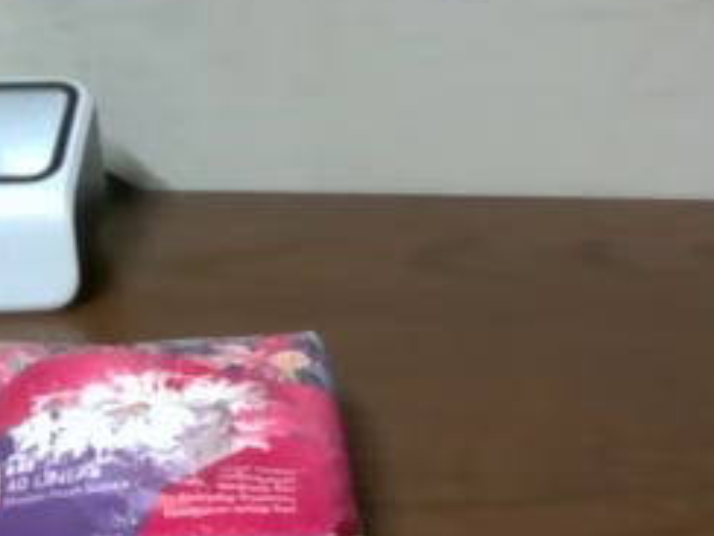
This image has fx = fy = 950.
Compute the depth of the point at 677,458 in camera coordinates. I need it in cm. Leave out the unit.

37.1

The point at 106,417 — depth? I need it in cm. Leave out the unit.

30.0

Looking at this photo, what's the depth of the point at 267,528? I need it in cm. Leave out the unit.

26.3

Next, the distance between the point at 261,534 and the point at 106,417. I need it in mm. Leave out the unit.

71

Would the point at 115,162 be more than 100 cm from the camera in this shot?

no

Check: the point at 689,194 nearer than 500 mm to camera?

no

